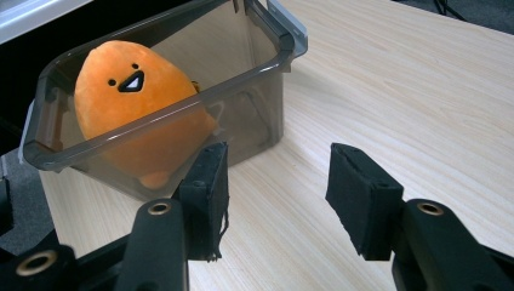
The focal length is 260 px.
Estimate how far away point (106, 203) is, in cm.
31.5
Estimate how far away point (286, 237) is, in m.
0.256
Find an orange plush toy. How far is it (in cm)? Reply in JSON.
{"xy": [131, 83], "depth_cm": 24.1}
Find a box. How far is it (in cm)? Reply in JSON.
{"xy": [233, 43], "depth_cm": 34.0}
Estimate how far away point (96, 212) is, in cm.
31.0
